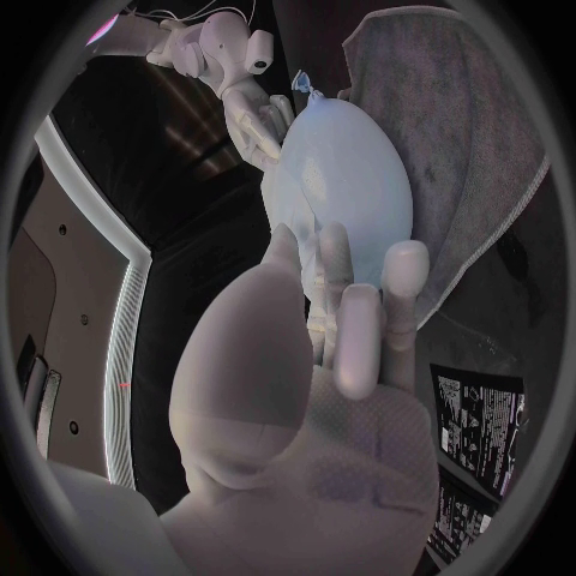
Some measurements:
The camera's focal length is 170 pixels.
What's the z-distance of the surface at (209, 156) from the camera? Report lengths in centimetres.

88.6cm

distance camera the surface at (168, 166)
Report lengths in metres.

0.820m

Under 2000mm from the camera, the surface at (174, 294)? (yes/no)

yes

